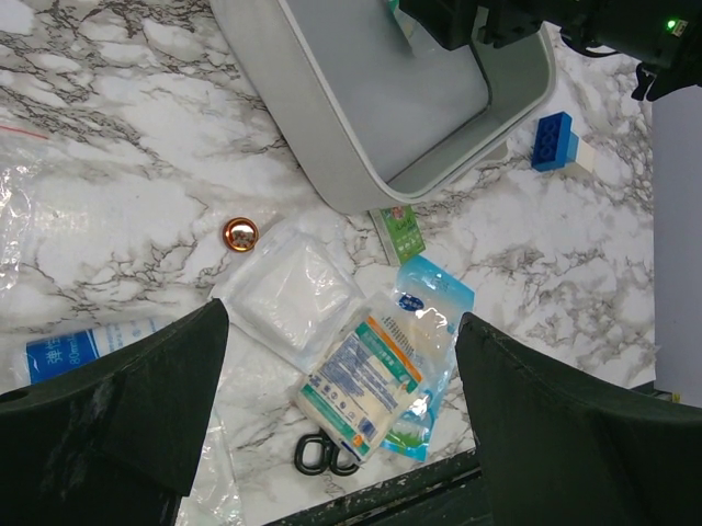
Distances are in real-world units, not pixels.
The estimated distance from the spot at (82, 414) to the spot at (233, 65) is 309mm.
As the crow flies, the spot at (532, 315) to the spot at (18, 174) is 505mm.
The 3D distance between the spot at (279, 106) and the spot at (115, 456) comes to 279mm.
The estimated depth of the spot at (82, 414) from the camera is 73mm.
Comparing the spot at (233, 65) and the spot at (18, 174), the more distant object is the spot at (233, 65).
The depth of the spot at (532, 315) exceeds that of the spot at (115, 456) by 435mm.
The spot at (279, 106) has a depth from the camera of 314mm.
